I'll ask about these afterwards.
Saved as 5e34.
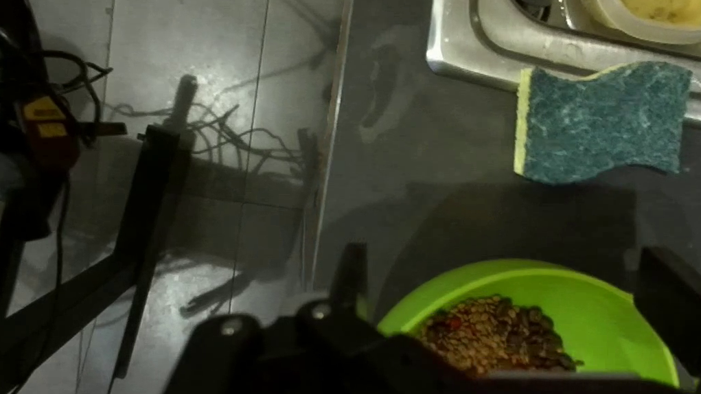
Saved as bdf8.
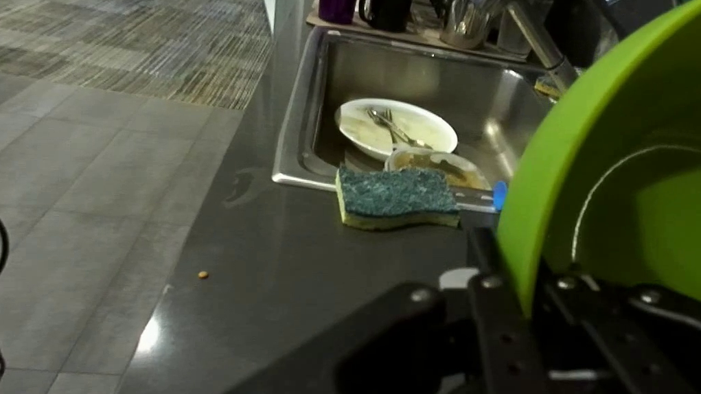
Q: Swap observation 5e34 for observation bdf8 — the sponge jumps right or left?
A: Left
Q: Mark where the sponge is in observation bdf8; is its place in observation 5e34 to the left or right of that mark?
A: Right
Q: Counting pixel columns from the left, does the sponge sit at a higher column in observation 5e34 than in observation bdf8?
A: Yes
